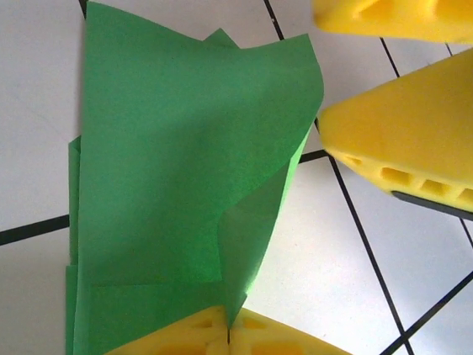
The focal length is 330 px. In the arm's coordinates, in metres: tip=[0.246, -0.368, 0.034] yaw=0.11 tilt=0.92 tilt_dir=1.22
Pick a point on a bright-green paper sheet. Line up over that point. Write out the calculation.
Bright-green paper sheet: pixel (184, 156)
Spot straight below the gripper: (187, 323)
Offset right in the picture: about -0.004 m
Offset up in the picture: about 0.062 m
Picture right, in the arm's axes = (cos(yaw), sin(yaw)) = (cos(0.11), sin(0.11)) = (0.994, 0.110)
Picture up, in the arm's axes = (-sin(yaw), cos(yaw)) = (-0.110, 0.994)
Move = offset right * picture right + offset up * picture up = -0.004 * (0.994, 0.110) + 0.062 * (-0.110, 0.994) = (-0.011, 0.061) m
New position = tip + move = (0.246, -0.368) + (-0.011, 0.061) = (0.235, -0.307) m
Distance to move = sqrt((-0.011)^2 + 0.061^2) = 0.062 m
Lined up to begin with (within 0.02 m)? 0.062 >= 0.02, so no
